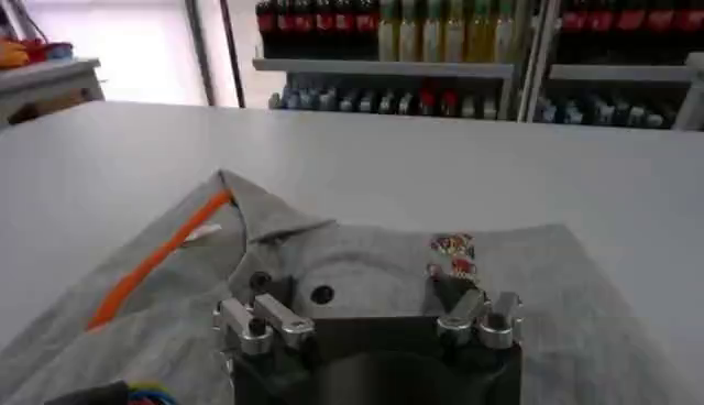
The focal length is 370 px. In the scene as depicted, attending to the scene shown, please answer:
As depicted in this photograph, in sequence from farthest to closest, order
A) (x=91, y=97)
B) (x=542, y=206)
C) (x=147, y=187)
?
(x=91, y=97) > (x=147, y=187) > (x=542, y=206)

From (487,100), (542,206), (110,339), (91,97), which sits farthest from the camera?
(487,100)

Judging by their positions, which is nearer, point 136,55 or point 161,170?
point 161,170

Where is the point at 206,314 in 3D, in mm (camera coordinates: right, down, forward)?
(-90, 63, 217)

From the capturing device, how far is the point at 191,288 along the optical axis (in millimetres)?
239

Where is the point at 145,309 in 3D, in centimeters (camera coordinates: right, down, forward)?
(-12.9, 6.1, 22.1)

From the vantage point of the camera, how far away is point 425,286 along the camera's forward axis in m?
0.24

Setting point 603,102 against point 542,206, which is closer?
point 542,206

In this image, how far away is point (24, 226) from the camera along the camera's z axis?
0.32 m

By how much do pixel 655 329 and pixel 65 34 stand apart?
3.09 m

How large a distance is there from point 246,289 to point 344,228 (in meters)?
0.09

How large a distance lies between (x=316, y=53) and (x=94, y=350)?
1.23 meters

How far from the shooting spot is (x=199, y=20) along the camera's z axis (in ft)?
6.37

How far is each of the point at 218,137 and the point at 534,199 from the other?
1.260ft

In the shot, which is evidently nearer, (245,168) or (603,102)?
(245,168)

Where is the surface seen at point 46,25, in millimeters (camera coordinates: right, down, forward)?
(-1937, -1147, 2261)

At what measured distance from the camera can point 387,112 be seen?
1.28 m

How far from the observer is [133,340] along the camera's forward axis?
0.650 feet

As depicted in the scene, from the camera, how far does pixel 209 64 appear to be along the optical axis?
6.746ft

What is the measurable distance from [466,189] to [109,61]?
8.857 feet

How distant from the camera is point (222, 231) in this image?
28.9 cm

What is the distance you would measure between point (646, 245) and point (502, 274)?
0.390ft

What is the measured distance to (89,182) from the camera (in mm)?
382
